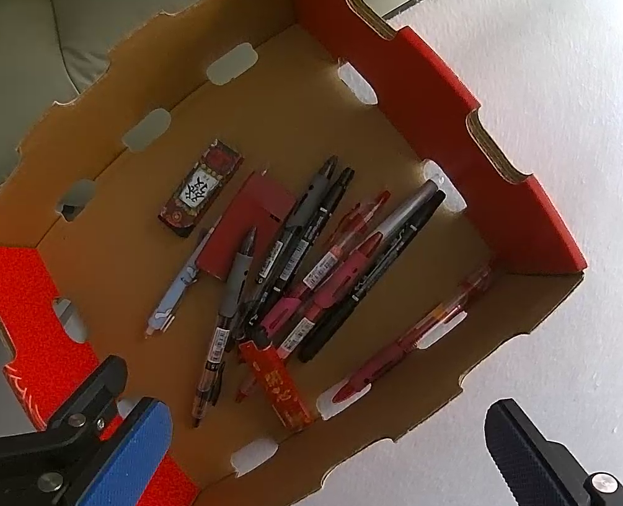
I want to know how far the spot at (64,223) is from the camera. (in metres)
About 0.251 metres.

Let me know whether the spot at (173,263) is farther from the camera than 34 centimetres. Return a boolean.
False

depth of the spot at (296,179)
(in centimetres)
About 23.9 centimetres.

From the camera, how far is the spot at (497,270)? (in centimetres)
About 22.4 centimetres.

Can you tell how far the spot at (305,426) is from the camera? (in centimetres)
About 22.4 centimetres.

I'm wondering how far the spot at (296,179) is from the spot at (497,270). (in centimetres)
About 14.0 centimetres.

